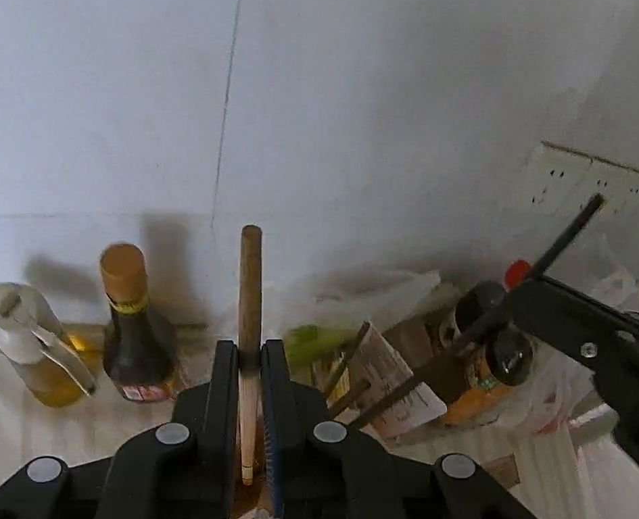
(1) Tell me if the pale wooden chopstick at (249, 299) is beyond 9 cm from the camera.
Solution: Yes
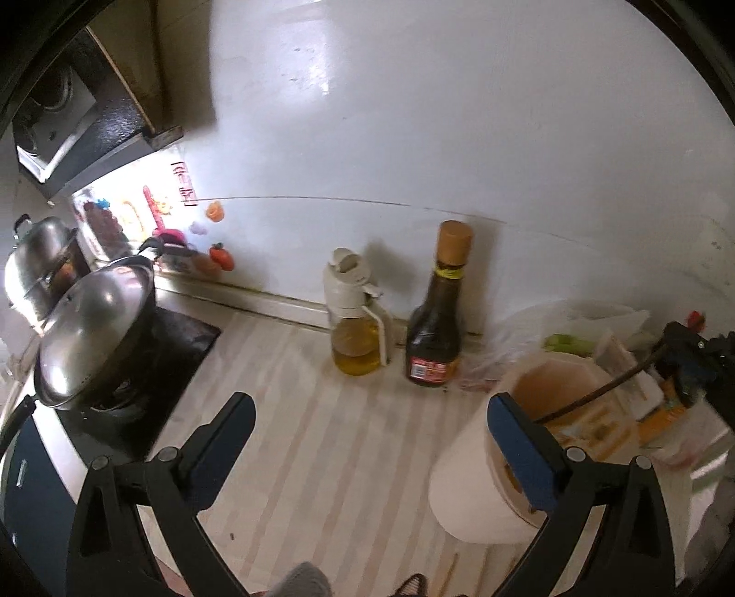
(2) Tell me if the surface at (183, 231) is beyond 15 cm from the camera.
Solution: Yes
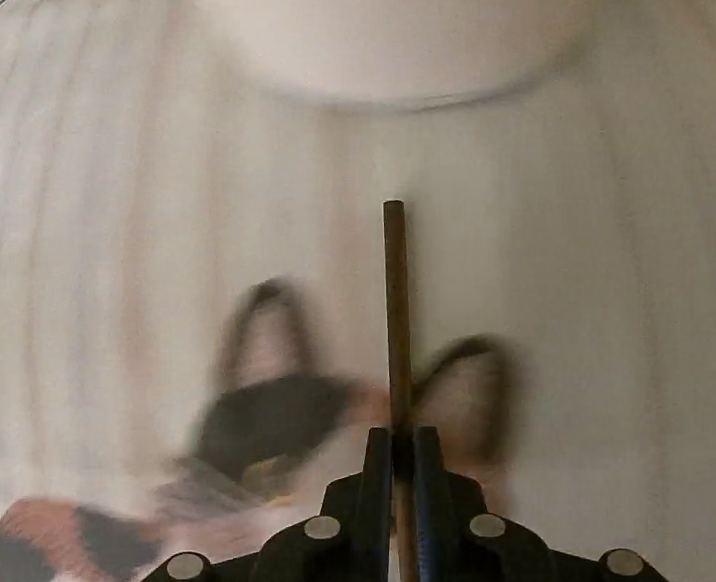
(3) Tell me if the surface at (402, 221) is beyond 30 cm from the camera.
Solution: No
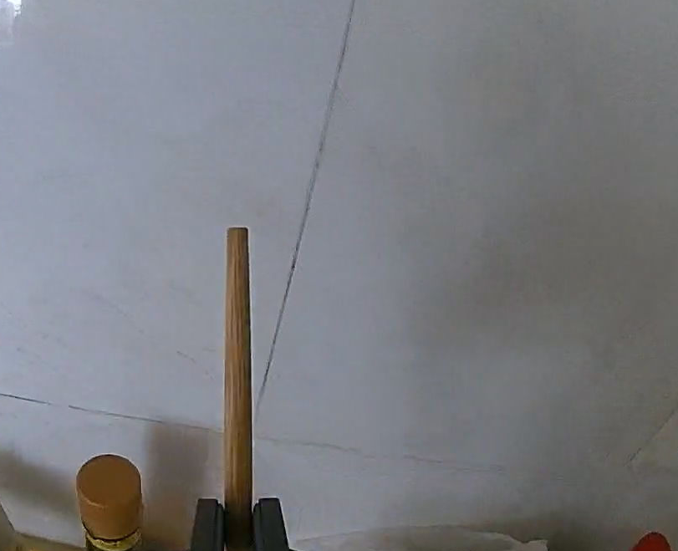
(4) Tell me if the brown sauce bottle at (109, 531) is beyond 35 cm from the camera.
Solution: No
